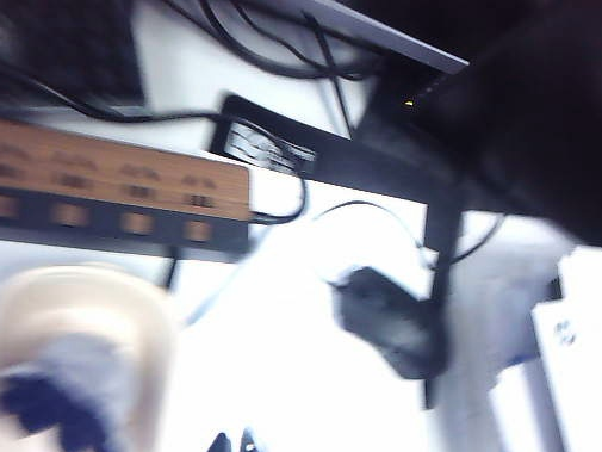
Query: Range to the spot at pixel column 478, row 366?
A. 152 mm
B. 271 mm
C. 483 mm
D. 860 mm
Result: C.
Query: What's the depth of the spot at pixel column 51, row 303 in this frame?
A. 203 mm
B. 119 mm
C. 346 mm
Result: C.
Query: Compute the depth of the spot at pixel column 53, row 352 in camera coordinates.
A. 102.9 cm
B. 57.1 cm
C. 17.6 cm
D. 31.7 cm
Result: D.
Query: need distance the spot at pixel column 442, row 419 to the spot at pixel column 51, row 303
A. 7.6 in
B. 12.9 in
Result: B.
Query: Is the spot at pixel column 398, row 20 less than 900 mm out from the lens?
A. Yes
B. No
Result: A.
